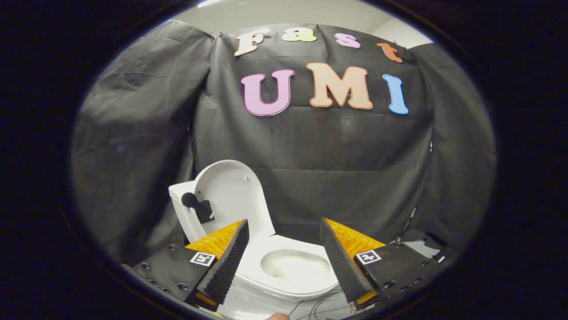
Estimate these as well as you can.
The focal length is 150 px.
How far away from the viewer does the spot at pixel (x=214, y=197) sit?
Depth: 17 inches.
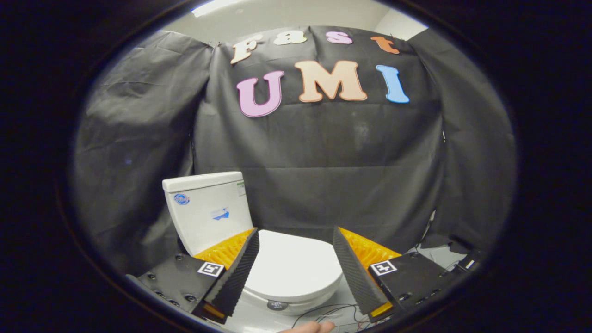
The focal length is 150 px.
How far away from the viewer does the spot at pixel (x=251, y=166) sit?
Depth: 31 inches.
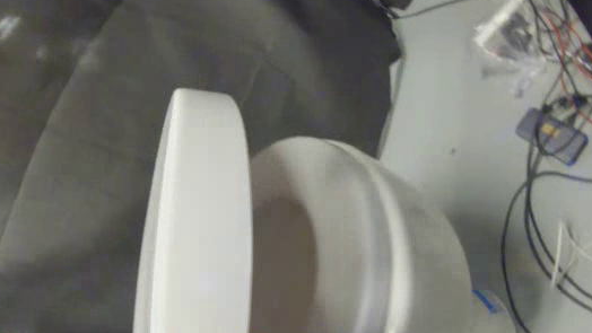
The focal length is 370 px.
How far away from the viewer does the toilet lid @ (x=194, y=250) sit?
Depth: 5 inches.
